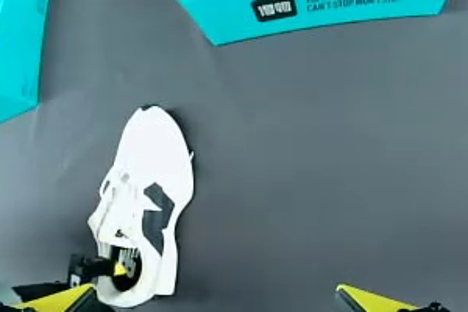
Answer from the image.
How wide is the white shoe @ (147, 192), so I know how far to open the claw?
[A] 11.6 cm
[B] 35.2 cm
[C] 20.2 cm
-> [A] 11.6 cm
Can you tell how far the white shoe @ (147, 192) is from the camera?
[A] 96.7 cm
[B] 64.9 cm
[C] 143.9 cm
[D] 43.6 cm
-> [D] 43.6 cm
